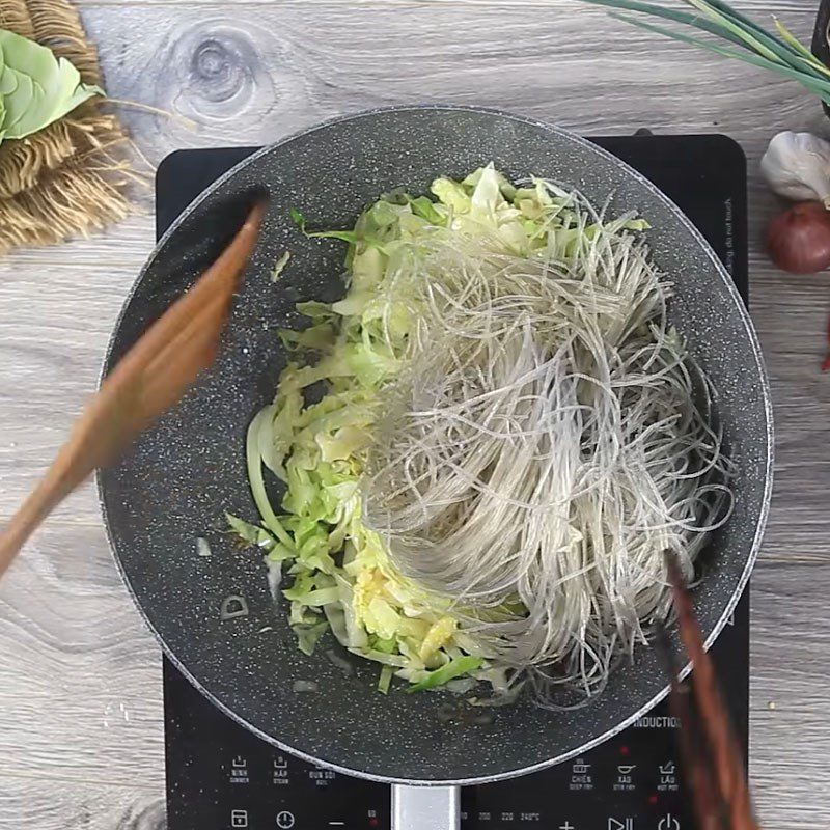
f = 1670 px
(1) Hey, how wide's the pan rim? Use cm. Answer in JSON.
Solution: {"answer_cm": 28.7}
